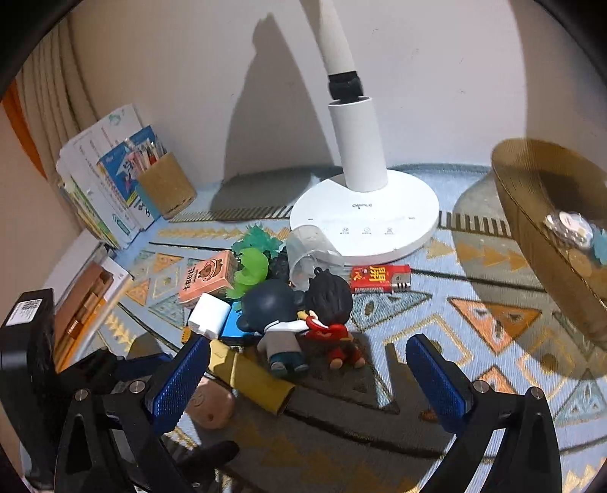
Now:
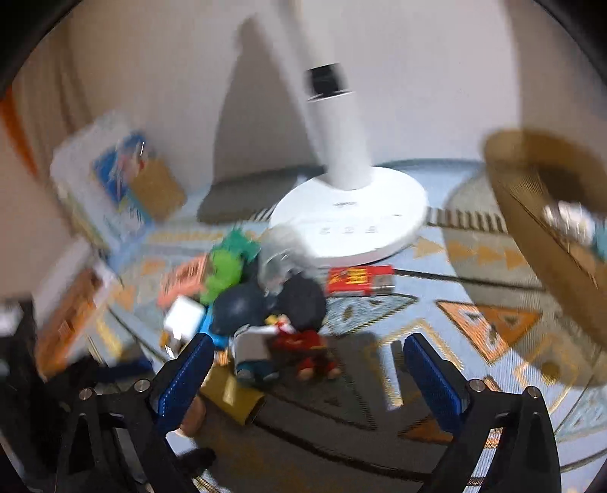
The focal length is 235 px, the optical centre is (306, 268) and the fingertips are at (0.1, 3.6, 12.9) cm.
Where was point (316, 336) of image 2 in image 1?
[343, 329]
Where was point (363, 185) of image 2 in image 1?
[378, 188]
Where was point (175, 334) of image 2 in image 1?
[199, 330]
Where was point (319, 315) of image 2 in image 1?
[345, 310]
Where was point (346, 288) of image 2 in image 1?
[367, 285]
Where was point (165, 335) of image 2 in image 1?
[187, 331]
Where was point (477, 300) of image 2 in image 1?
[484, 298]
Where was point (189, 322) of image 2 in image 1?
[214, 318]
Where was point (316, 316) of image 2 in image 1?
[342, 310]
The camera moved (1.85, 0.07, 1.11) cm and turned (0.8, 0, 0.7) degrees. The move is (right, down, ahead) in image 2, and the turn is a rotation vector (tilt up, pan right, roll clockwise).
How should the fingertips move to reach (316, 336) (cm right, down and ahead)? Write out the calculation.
Same point in image 1: (343, 329)
Lens distortion: small
With the camera's turn undone = (343, 329) rotated by (-0.8, 0, -0.7) degrees = (344, 332)
Disparity in x = 344 - 316 = 28 px
Pixels from centre = 344 - 306 = 38 px
Depth = (focal length * move right - pixels from centre * move ahead) / disparity = (235 * 1.85 - 38 * 1.11) / 28 = (434.75 - 42.18) / 28 = 392.57 / 28 = 14.0 cm
Right of the camera = (x - centre x) * depth / focal length = (316 - 306) * 14.0 / 235 = 0.6 cm
Down from the camera = (y - centre y) * depth / focal length = (336 - 268) * 14.0 / 235 = 4.1 cm
From the fingertips = (right, down, depth) - fingertips = (0.6, 4.1, 14.0) - (0.1, 3.6, 12.9) = (0.5, 0.5, 1.1) cm
Would closing now pinch that exact spot? maybe
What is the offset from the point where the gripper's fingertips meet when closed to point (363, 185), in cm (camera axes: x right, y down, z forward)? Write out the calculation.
Same point in image 1: (378, 188)
Lens distortion: too large to triangulate
Estimated depth: about 23.0 cm
Right of the camera: about 6.0 cm
Down from the camera: about -8.7 cm
From the fingertips = (right, down, depth) - fingertips = (6.0, -8.7, 23.0) - (0.1, 3.6, 12.9) = (5.9, -12.3, 10.1) cm
Would closing now pinch that exact spot? no
